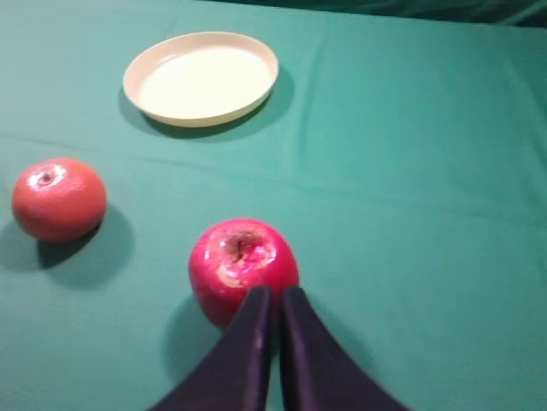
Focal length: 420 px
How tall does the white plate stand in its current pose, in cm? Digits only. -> 2.3
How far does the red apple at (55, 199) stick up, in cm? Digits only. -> 6.2
